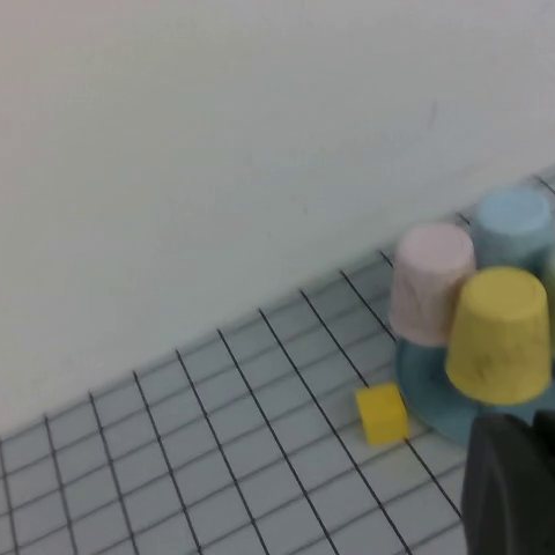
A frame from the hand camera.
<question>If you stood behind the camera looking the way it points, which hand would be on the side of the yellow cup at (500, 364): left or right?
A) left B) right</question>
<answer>B) right</answer>
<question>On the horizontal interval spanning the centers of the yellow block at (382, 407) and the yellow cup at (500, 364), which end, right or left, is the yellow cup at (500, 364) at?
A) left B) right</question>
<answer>B) right</answer>
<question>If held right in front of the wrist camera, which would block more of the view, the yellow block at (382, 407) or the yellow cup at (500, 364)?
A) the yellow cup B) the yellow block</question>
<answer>A) the yellow cup</answer>
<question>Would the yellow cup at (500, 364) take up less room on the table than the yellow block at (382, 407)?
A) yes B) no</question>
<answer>B) no</answer>
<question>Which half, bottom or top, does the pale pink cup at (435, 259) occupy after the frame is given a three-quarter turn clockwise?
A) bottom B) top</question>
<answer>B) top</answer>
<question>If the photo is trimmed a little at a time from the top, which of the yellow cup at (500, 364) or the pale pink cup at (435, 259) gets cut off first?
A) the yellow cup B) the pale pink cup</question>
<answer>B) the pale pink cup</answer>
